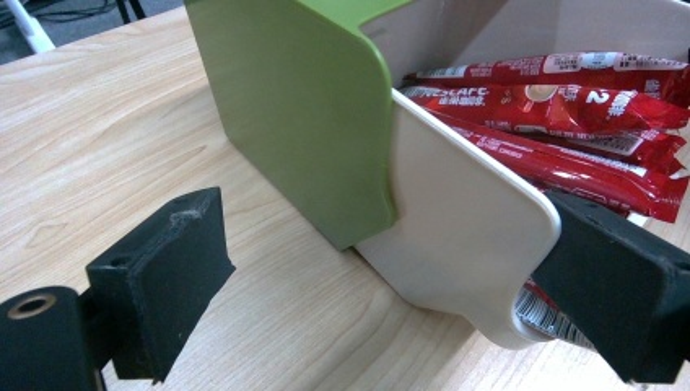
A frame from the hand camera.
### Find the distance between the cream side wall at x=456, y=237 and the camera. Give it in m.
About 0.105 metres.

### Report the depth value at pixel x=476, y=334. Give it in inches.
About 6.9 inches.

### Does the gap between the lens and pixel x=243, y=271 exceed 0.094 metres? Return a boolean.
True

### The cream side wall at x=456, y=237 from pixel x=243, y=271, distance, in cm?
About 12.7 centimetres.

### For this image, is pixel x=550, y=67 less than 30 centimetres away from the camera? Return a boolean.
True

